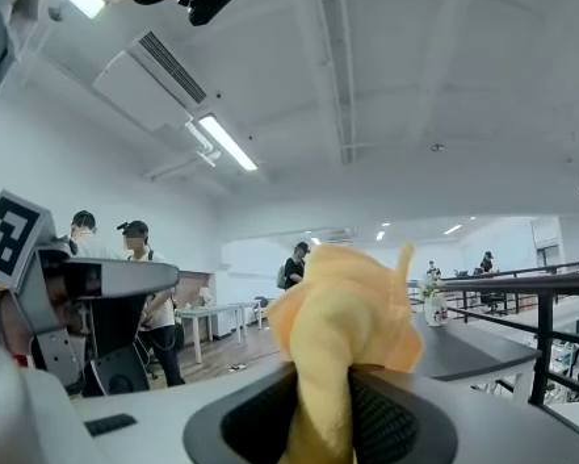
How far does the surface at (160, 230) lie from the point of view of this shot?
3023 millimetres

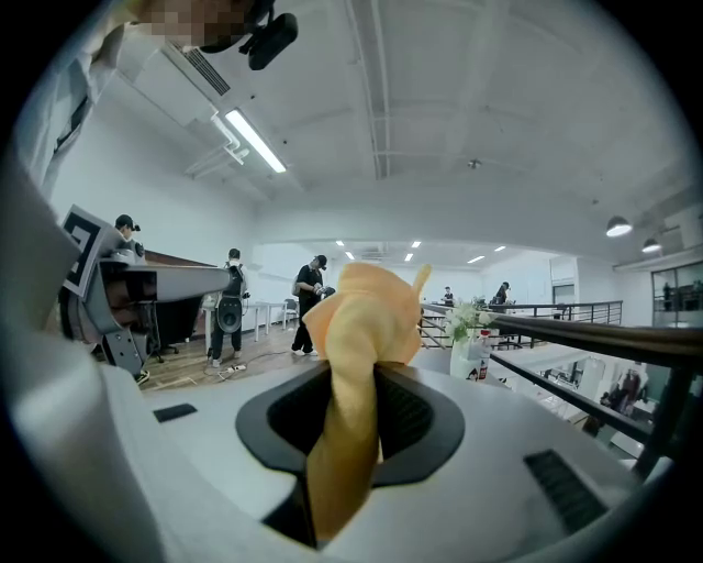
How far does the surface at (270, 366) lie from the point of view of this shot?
1992 millimetres

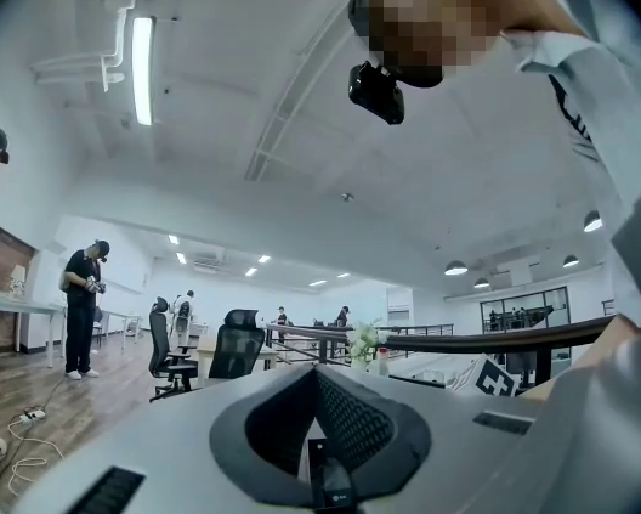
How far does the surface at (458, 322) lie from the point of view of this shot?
4985 millimetres

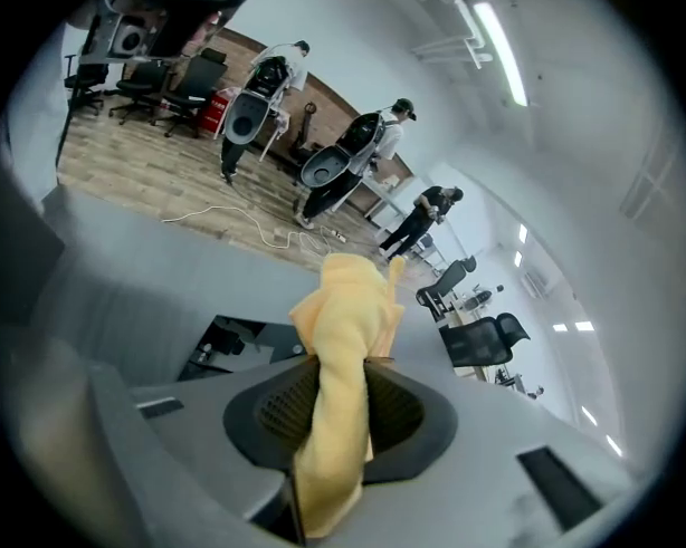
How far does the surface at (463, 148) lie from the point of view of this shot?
2302 millimetres

